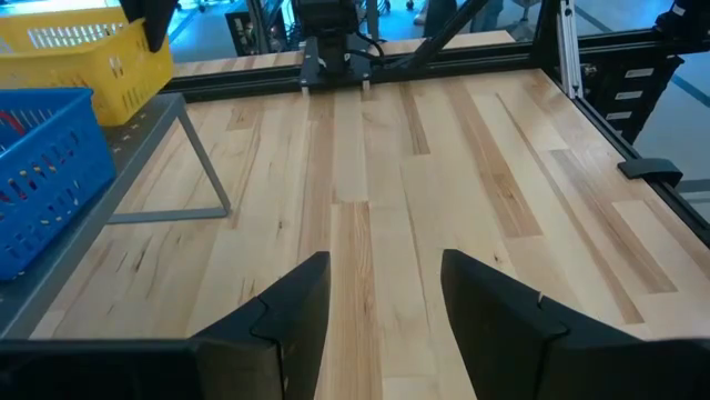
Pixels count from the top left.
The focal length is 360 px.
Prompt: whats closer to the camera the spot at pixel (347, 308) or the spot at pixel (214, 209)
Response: The spot at pixel (347, 308)

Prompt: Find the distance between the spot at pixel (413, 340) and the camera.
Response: Roughly 11.9 inches

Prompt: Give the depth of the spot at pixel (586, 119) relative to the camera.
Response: Roughly 19.9 inches

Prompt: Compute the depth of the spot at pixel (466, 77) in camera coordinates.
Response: Roughly 24.9 inches

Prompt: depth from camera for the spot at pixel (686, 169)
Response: Roughly 64.2 inches

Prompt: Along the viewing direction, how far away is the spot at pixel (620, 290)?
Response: Roughly 12.4 inches

